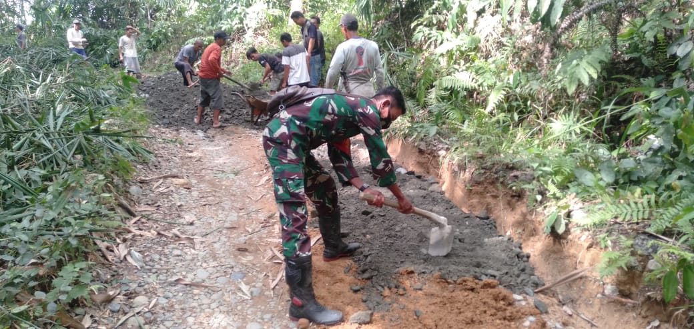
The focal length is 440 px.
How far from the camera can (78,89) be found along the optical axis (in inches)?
246

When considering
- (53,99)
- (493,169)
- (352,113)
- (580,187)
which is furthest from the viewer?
(53,99)

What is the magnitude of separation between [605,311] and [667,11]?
8.86 feet

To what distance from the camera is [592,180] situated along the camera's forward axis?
3.37m

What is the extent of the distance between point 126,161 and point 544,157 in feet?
13.8

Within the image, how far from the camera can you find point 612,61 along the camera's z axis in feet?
14.9

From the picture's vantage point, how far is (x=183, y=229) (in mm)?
4145

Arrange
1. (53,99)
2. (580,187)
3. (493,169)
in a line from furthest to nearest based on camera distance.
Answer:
1. (53,99)
2. (493,169)
3. (580,187)

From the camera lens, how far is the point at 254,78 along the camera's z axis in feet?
36.6

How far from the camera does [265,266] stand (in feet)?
11.9

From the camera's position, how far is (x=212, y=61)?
23.6ft

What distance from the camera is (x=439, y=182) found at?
504 centimetres

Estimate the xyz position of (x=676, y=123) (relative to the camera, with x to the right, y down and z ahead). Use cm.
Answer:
(222, -28, 298)

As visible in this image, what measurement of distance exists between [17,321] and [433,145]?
4.20m

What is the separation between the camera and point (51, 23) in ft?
48.5

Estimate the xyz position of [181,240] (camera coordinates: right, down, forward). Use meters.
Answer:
(-1.46, 0.67, 3.92)

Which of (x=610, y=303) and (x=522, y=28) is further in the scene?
(x=522, y=28)

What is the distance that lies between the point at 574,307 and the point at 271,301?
214 centimetres

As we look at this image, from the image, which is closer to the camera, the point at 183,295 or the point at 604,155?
the point at 183,295

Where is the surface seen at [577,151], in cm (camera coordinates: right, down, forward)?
(211, -12, 405)

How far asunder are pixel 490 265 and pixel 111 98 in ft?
19.7

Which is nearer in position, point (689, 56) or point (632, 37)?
point (689, 56)

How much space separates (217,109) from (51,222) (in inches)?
186
